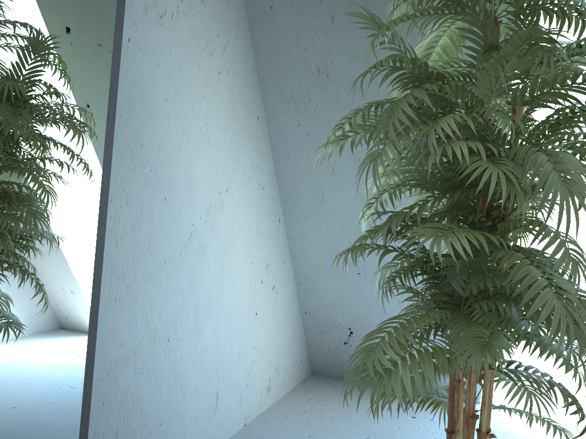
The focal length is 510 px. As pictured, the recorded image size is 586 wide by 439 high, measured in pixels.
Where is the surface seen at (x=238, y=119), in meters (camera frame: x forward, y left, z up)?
(2.26, 0.24, 0.44)

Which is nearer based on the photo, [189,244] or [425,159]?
[425,159]

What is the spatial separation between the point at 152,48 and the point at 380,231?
0.94 m

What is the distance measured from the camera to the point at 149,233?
5.59 ft

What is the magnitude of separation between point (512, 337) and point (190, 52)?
1423 mm

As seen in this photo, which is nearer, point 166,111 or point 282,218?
point 166,111

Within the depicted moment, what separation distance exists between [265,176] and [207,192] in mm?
591

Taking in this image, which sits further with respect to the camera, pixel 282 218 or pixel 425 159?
pixel 282 218

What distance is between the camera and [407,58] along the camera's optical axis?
5.34 ft

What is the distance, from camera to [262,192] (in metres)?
2.57

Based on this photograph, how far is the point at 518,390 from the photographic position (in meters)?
1.80

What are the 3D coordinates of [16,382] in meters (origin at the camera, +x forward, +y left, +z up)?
(1.26, 0.69, -0.40)

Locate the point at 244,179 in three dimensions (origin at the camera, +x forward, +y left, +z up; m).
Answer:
(2.36, 0.22, 0.19)

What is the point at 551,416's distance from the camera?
3.06 meters

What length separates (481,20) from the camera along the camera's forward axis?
1.46m

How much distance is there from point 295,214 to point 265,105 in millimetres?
643

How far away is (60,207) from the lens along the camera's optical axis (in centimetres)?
135

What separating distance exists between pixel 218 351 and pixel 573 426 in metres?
2.16

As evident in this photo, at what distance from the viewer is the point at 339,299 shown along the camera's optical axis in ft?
10.1

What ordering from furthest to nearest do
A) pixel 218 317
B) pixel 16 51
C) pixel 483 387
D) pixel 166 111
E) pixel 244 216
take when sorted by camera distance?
pixel 244 216 > pixel 218 317 > pixel 166 111 > pixel 483 387 > pixel 16 51

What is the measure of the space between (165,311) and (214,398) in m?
0.62

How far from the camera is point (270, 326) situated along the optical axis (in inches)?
110

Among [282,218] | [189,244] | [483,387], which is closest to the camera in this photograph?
[483,387]
